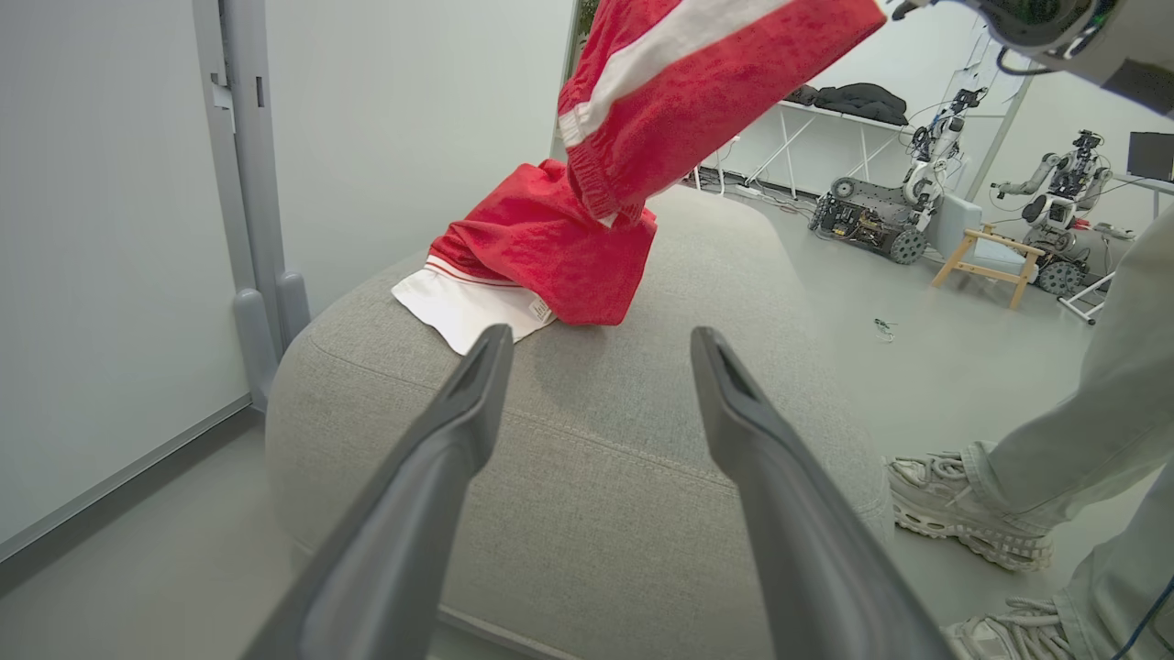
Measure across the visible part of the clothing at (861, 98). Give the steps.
True size ≈ 61.5 cm
Opposite edges: (820, 89), (905, 109)
Size in pixels = √((905 − 820)² + (109 − 89)²) = 87 px
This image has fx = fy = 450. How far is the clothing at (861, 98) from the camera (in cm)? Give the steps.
Distance from the camera = focal length × true size / size in pixels = 450 × 61.5 / 87 = 318.1 cm
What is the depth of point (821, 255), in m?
2.411
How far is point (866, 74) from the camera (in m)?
3.286
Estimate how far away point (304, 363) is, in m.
0.372
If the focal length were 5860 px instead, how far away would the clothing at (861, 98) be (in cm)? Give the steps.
Distance from the camera = focal length × true size / size in pixels = 5860 × 61.5 / 87 = 4142.4 cm
